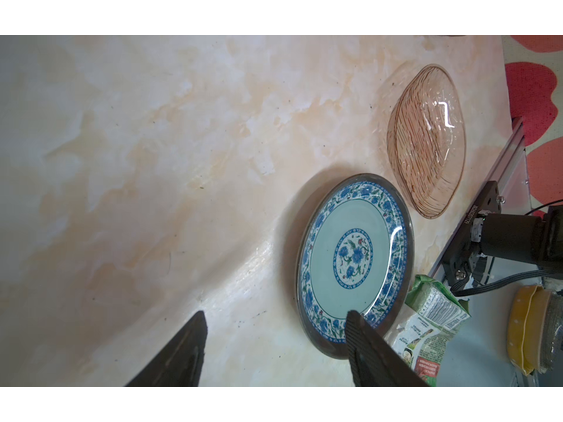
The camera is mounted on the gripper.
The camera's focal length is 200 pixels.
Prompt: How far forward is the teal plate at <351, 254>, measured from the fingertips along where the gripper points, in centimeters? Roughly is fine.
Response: 9

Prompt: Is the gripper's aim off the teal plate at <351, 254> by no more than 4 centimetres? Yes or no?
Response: No

